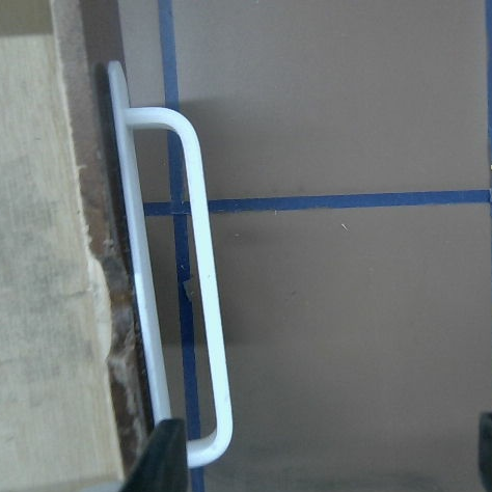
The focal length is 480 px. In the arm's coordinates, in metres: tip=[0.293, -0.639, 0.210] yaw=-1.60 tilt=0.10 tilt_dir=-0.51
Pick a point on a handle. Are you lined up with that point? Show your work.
Handle: at (207, 448)
Spot straight below the gripper: (300, 322)
Gap right in the picture ≈ -0.051 m
Gap up in the picture ≈ -0.035 m
Picture right, in the arm's axes = (cos(yaw), sin(yaw)) = (cos(-1.60), sin(-1.60)) = (-0.029, -1.000)
Picture up, in the arm's axes = (-sin(yaw), cos(yaw)) = (1.000, -0.029)
Move = gap right × picture right + gap up × picture up = -0.051 × (-0.029, -1.000) + (-0.035) × (1.000, -0.029) = (-0.034, 0.052) m
New position = tip + move = (0.293, -0.639) + (-0.034, 0.052) = (0.259, -0.587) m
Length of the move = √((-0.034)² + 0.052²) = 0.062 m
Lined up (within 0.02 m)? 0.062 ≥ 0.02, so no
